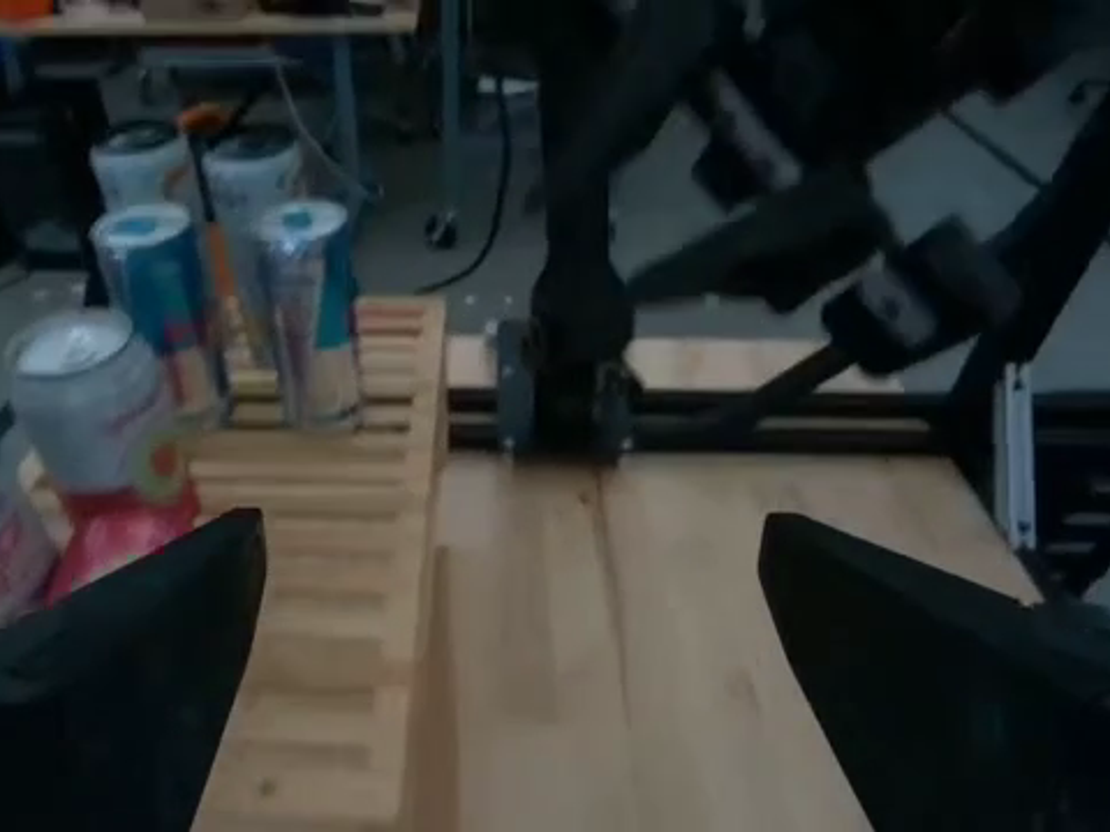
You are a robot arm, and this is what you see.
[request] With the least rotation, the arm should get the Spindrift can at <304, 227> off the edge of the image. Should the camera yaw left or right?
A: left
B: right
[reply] B
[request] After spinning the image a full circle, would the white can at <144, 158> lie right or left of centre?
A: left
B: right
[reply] A
